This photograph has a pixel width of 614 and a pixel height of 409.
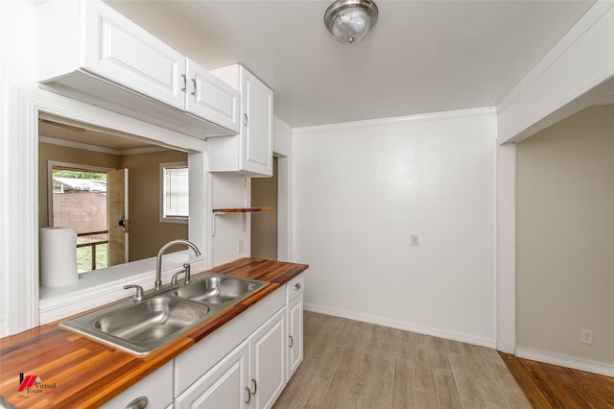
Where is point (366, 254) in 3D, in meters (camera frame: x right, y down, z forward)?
(0.70, 0.58, 2.89)

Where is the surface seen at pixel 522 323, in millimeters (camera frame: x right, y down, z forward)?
(1983, 1091, 2291)

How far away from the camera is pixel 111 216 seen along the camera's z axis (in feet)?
12.8

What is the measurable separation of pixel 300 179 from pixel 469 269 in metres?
2.10

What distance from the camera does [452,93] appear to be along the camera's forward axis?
217cm

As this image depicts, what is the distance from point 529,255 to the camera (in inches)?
89.1

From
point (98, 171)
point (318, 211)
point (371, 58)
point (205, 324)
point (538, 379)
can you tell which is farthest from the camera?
point (98, 171)

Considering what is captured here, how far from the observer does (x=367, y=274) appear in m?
2.89

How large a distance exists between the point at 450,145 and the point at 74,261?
10.1ft

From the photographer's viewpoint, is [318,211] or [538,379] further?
[318,211]

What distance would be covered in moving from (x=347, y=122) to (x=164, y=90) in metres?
2.13

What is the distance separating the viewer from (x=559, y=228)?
2.17m

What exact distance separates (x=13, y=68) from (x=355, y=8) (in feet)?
4.70

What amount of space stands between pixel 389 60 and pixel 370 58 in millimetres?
143

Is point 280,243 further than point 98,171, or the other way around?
point 98,171

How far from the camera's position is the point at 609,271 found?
2029 millimetres

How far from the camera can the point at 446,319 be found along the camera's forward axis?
258 centimetres

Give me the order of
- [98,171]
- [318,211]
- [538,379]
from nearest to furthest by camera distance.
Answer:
[538,379] < [318,211] < [98,171]

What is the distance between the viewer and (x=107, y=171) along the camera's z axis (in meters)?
4.12

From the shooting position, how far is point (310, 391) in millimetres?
1832

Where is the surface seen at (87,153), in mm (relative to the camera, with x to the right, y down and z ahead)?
(-3434, -804, 3898)

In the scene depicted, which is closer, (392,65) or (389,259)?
(392,65)

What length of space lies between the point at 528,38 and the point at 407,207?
1629mm
